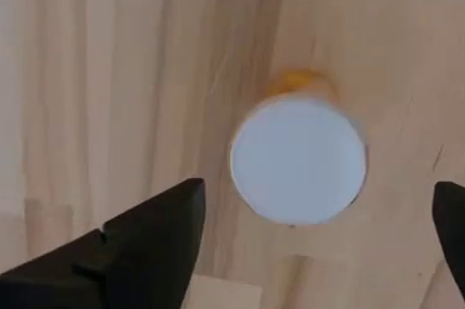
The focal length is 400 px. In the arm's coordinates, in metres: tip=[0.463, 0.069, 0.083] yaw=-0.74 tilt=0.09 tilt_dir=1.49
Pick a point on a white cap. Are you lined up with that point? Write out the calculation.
White cap: pixel (298, 158)
Spot straight below the gripper: (325, 163)
Offset right in the image ~ -0.009 m
Offset up in the image ~ 0.001 m
Image right, in the arm's axes = (cos(yaw), sin(yaw)) = (cos(-0.74), sin(-0.74)) = (0.738, -0.674)
Image up, in the arm's axes = (-sin(yaw), cos(yaw)) = (0.674, 0.738)
Move = offset right * image right + offset up * image up = -0.009 * (0.738, -0.674) + 0.001 * (0.674, 0.738) = (-0.006, 0.007) m
Target = tip + move = (0.463, 0.069) + (-0.006, 0.007) = (0.457, 0.076) m
Distance to move = sqrt((-0.006)**2 + 0.007**2) = 0.009 m
Lined up (within 0.02 m)? 0.009 < 0.02, so yes
